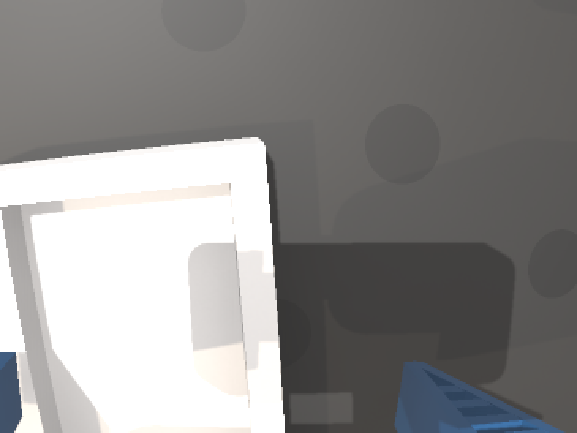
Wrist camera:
Does the camera see the spot at pixel x=525, y=301 from a shorter distance than the spot at pixel x=32, y=256? (Y/N) Answer: N.
How much distance lies between the spot at pixel x=231, y=87 and the tray at x=139, y=335, point to point? Answer: 6.1 centimetres.
Along the viewing direction, how far away is the spot at pixel x=201, y=5? Answer: 12.9 centimetres.
distance camera the tray at x=139, y=335 Answer: 13.8 centimetres.
Roughly how far is the spot at pixel x=201, y=5 from the spot at pixel x=525, y=301 in the actual scene? Answer: 10.8 centimetres.
how far is the spot at pixel x=348, y=101 from the spot at pixel x=558, y=138 in real life Answer: 5.6 centimetres.
distance camera the spot at pixel x=558, y=138 Answer: 14.6 centimetres.
The spot at pixel x=274, y=67 is how far from the camera? Answer: 13.4 centimetres.
